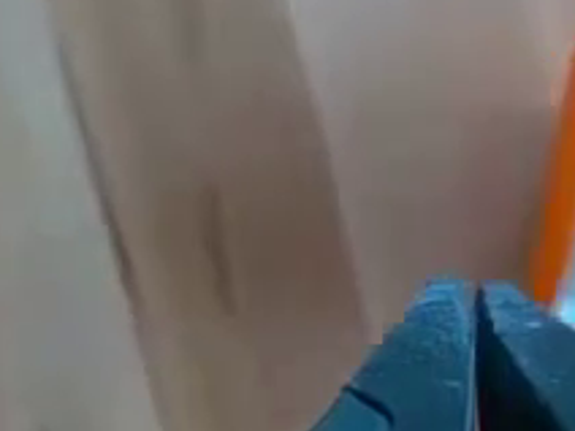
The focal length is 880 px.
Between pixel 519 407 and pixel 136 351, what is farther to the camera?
pixel 136 351

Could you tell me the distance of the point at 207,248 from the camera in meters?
0.17

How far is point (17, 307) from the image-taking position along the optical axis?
176 millimetres

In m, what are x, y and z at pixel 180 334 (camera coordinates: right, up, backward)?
(-0.020, -0.023, -0.174)

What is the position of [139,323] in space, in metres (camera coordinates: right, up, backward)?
(-0.028, -0.020, -0.174)

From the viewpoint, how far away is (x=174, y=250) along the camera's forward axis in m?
0.17

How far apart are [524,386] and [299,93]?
98 millimetres

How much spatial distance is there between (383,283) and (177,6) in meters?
0.07

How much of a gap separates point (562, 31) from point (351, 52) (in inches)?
1.56

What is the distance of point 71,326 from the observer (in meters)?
0.18

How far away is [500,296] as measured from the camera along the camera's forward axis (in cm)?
9.9

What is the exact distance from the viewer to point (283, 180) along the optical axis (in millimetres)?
168

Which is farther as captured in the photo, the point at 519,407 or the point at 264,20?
the point at 264,20

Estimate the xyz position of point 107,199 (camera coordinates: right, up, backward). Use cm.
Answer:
(-3.3, 0.3, -17.2)

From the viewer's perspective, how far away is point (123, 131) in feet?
0.56

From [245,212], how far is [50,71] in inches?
1.77

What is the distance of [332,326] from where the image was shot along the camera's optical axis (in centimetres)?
17.0

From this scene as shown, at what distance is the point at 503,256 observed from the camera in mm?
165

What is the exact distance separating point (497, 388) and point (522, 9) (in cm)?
9.5

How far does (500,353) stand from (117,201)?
0.10 metres
